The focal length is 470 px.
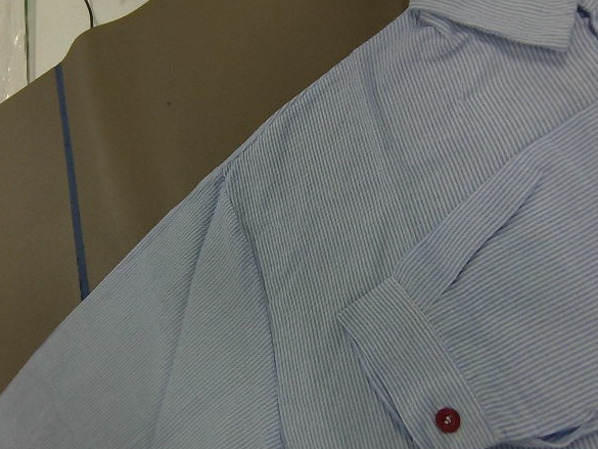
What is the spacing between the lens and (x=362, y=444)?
0.28m

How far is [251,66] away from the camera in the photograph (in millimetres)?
376

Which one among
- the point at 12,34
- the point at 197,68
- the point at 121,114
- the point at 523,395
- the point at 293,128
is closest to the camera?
the point at 523,395

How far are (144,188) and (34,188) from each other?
0.14 metres

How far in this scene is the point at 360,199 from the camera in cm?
31.2

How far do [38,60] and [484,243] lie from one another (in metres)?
0.68

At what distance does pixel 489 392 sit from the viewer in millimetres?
250

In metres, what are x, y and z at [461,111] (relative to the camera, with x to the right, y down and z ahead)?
(0.101, -0.070, 0.294)

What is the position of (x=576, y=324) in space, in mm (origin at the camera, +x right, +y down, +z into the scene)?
(144, 52, 242)

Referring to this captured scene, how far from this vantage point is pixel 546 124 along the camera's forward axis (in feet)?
0.89

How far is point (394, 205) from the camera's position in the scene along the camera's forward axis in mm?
301

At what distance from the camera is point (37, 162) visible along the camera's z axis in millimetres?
468

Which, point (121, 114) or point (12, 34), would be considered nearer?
point (121, 114)

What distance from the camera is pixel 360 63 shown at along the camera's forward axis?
33.2 centimetres

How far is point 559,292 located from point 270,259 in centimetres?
18.0

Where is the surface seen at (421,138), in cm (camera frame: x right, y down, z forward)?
(7.9, -5.5, 30.2)

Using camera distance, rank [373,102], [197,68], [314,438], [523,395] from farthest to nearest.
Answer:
[197,68]
[373,102]
[314,438]
[523,395]

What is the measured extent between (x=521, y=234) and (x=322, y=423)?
0.16 m

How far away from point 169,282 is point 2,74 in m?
0.55

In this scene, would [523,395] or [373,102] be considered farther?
[373,102]

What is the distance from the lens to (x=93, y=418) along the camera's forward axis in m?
0.37

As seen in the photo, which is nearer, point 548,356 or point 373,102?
point 548,356

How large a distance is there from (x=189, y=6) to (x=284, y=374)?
12.75 inches
